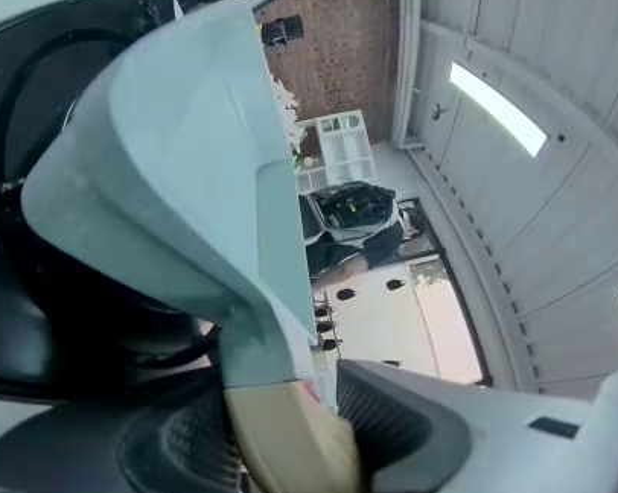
Along the optical axis, what's the offset from point (455, 57) to point (426, 160)?
approximately 1.33 m
How far from the camera would you say point (379, 318) is?
approximately 2.68 m
Given point (457, 373) and point (425, 248), return the one farther from the camera.
point (425, 248)
